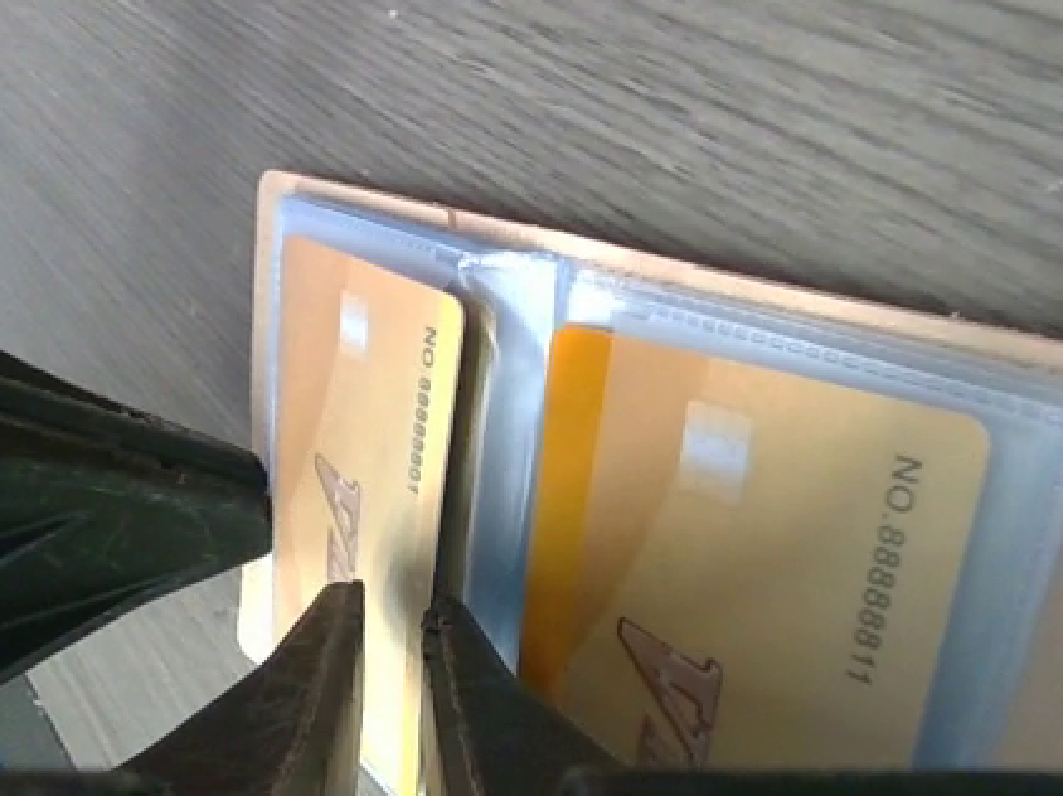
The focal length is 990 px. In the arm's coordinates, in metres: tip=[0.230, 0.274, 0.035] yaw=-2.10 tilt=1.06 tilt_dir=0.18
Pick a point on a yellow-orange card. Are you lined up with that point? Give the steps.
Yellow-orange card: pixel (751, 530)
Going straight down, the gripper lands at: (485, 588)
Offset right in the picture ≈ 0.052 m
Offset up in the picture ≈ 0.019 m
Picture right, in the arm's axes = (cos(yaw), sin(yaw)) = (cos(-2.10), sin(-2.10)) = (-0.505, -0.863)
Picture up, in the arm's axes = (-sin(yaw), cos(yaw)) = (0.863, -0.505)
Move = offset right × picture right + offset up × picture up = 0.052 × (-0.505, -0.863) + 0.019 × (0.863, -0.505) = (-0.010, -0.054) m
Target = tip + move = (0.230, 0.274) + (-0.010, -0.054) = (0.220, 0.220) m
Length of the move = √((-0.010)² + (-0.054)²) = 0.055 m
Lined up (within 0.02 m)? 0.055 ≥ 0.02, so no
